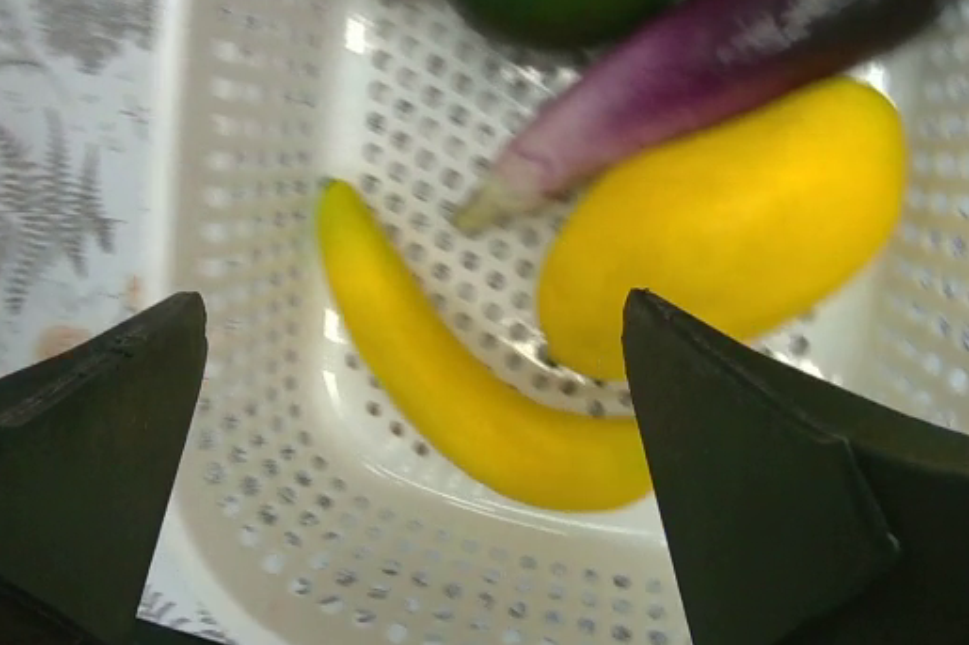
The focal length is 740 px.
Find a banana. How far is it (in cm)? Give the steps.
Location: (546, 457)
Opposite edges: (321, 258), (620, 505)
Apparent size = √((620 - 321)² + (505 - 258)²) = 388 px
Real size ≈ 13.2 cm
Depth = focal length × real size / apparent size = 740 × 13.2 / 388 = 25.2 cm
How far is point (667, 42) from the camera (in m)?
0.221
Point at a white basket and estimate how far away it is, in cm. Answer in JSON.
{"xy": [330, 538], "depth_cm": 26.6}
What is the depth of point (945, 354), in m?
0.202
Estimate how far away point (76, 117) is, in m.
0.330
